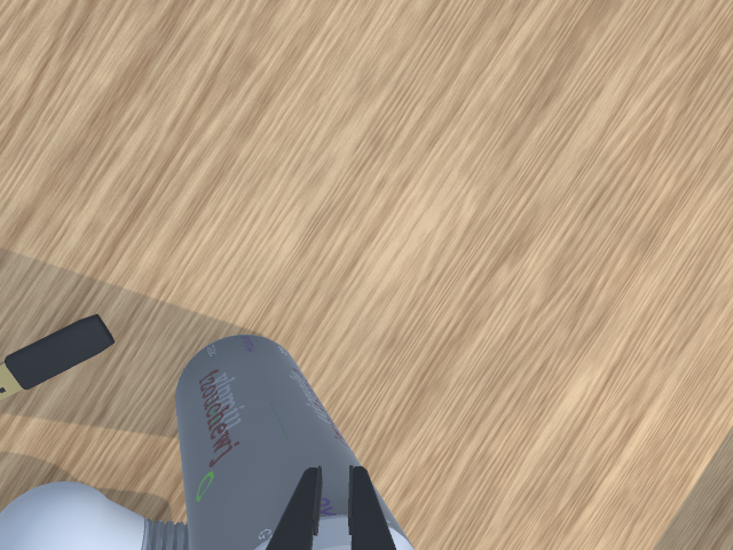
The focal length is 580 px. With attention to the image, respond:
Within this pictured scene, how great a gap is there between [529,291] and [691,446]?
0.172 metres

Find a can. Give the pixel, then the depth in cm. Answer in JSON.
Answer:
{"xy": [258, 448], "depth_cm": 15.7}

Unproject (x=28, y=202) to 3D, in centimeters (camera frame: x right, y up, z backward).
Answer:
(-12.1, 2.6, -20.7)

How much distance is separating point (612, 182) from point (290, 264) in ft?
0.560

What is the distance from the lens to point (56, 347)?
214mm

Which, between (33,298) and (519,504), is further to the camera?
(519,504)

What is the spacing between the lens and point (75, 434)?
23.1cm

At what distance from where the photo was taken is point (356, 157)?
246 mm

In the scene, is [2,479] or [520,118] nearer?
[2,479]

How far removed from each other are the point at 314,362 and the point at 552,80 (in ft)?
0.560

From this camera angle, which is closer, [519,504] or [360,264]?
[360,264]

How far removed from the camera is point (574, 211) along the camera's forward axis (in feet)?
0.955

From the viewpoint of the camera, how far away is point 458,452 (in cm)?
30.1

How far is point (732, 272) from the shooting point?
13.42 inches

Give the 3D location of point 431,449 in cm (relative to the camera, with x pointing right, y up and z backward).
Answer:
(3.3, -8.9, -29.4)

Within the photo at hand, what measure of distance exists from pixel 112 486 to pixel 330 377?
101 millimetres

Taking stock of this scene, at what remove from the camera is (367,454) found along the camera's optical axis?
282 mm

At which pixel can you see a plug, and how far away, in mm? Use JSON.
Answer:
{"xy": [53, 354], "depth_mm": 215}

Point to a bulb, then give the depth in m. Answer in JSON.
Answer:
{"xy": [81, 523], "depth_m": 0.205}

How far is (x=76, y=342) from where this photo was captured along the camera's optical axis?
0.710 ft
